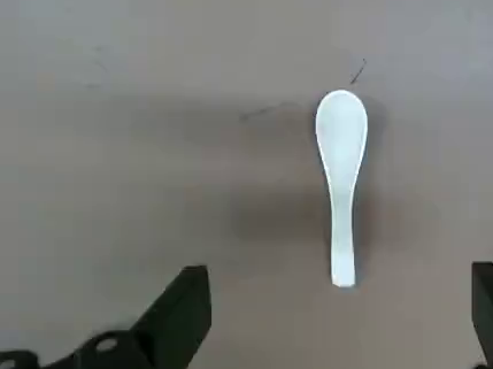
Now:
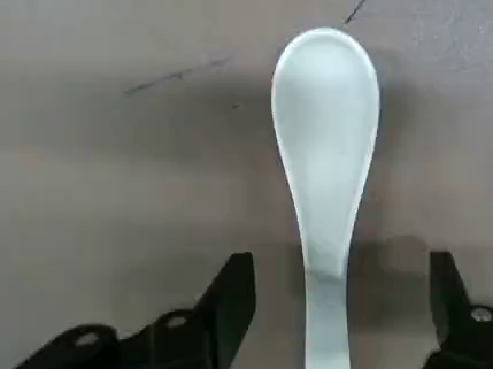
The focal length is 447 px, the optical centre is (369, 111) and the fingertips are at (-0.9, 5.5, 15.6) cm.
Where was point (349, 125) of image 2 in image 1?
[353, 135]
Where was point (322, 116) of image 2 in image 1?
[339, 131]
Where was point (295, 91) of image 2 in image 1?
[326, 119]
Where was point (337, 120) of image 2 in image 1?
[346, 132]
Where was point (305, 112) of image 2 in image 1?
[330, 129]
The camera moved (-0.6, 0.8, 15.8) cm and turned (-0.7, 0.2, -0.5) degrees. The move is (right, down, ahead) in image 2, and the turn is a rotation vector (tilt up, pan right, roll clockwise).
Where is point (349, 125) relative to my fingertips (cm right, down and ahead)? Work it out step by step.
Same point in image 1: (353, 135)
Lens distortion: small
With the camera's turn undone = (353, 135) rotated by (0.7, -0.2, 0.5) degrees = (351, 129)
Parallax in y = 129 - 125 = 4 px, too small to triangulate
Depth by eye ≈ 14.6 cm
Right of the camera = (x - centre x) × depth / focal length = (349 - 369) × 14.6 / 447 = -0.7 cm
Down from the camera = (y - centre y) × depth / focal length = (125 - 111) × 14.6 / 447 = 0.5 cm
From the fingertips = (right, down, depth) - fingertips = (-0.7, 0.5, 14.6) - (-0.9, 5.5, 15.6) = (0.2, -5.0, -1.0) cm
Would closing now pinch that exact spot? no
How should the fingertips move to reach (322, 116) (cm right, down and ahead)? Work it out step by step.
Same point in image 1: (339, 131)
Lens distortion: small, but the point shifts too little to triangulate reliably
Depth by eye ≈ 14.7 cm
Right of the camera = (x - centre x) × depth / focal length = (322 - 369) × 14.7 / 447 = -1.5 cm
Down from the camera = (y - centre y) × depth / focal length = (116 - 111) × 14.7 / 447 = 0.2 cm
From the fingertips = (right, down, depth) - fingertips = (-1.5, 0.2, 14.7) - (-0.9, 5.5, 15.6) = (-0.6, -5.3, -0.9) cm
Would closing now pinch that exact spot? no
